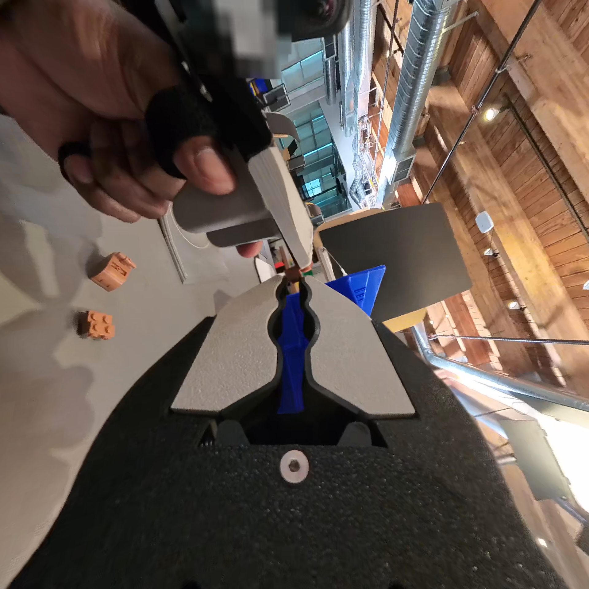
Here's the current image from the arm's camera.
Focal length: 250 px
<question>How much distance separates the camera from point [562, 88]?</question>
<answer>200.2 cm</answer>
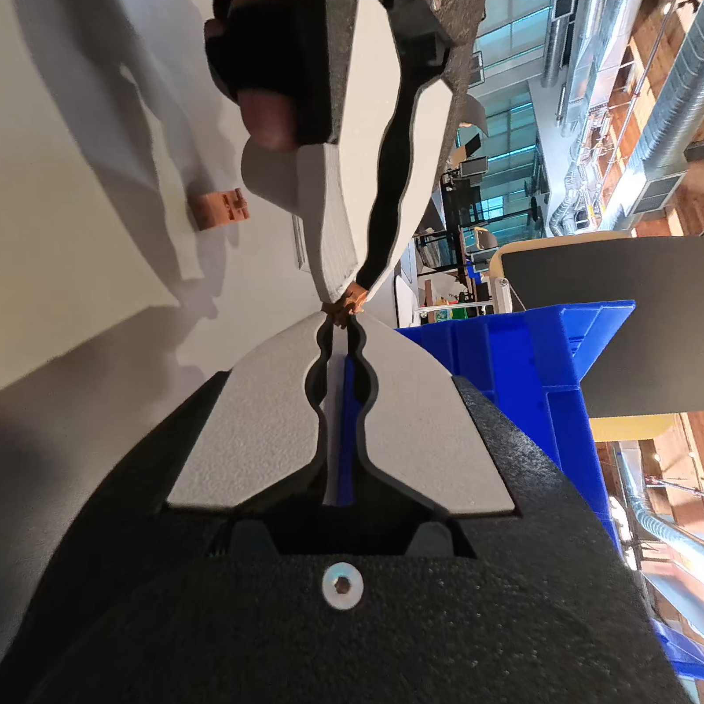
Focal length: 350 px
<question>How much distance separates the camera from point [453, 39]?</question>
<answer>12.6 cm</answer>
